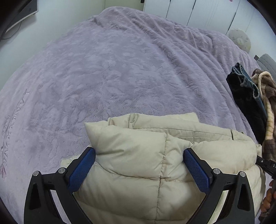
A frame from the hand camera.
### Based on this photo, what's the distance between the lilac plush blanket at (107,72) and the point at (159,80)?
About 0.110 m apart.

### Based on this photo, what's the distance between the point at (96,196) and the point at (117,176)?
About 0.033 m apart.

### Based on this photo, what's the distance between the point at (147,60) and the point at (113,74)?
About 0.108 m apart.

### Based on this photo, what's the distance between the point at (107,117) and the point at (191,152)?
About 0.120 m apart.

